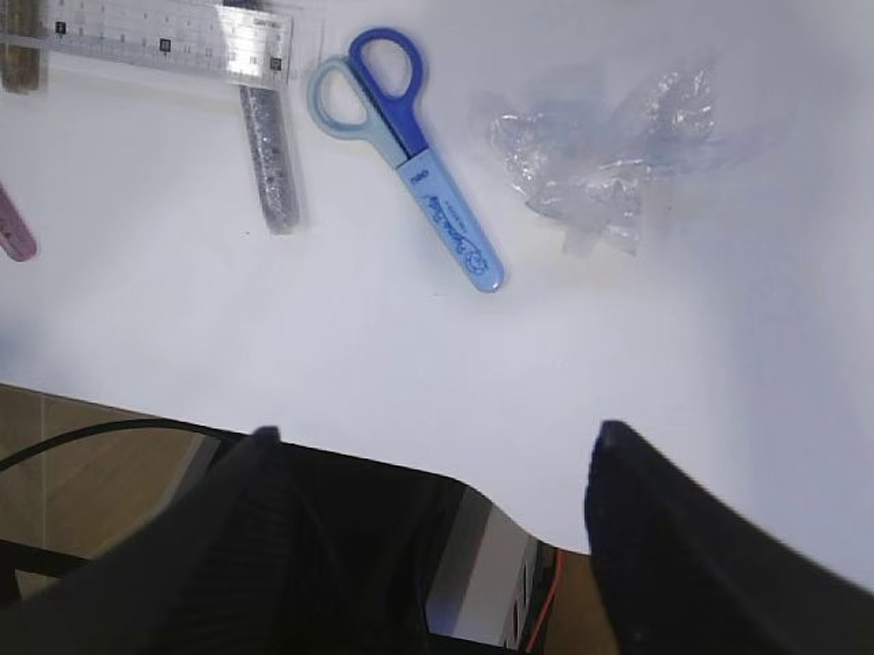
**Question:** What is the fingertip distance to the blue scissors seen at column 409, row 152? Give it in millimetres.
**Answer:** 192 mm.

